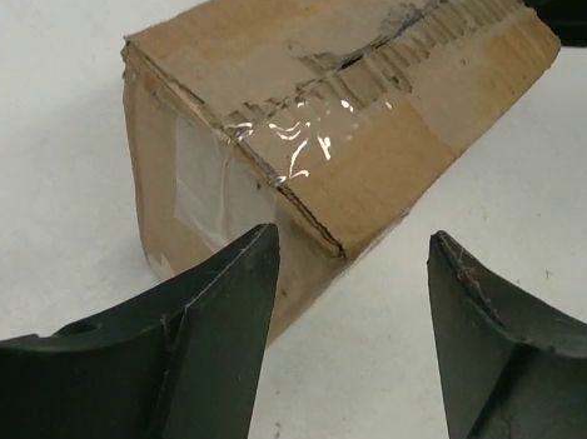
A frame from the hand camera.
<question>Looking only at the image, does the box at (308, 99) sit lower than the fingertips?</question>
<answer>No.</answer>
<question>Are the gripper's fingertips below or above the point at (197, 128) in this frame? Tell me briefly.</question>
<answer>The gripper's fingertips appear below the point at (197, 128) in the frame.</answer>
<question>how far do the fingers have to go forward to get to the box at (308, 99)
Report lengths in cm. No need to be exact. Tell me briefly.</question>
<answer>About 5 cm, forward only.</answer>
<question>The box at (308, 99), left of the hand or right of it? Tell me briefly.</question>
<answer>Left!</answer>
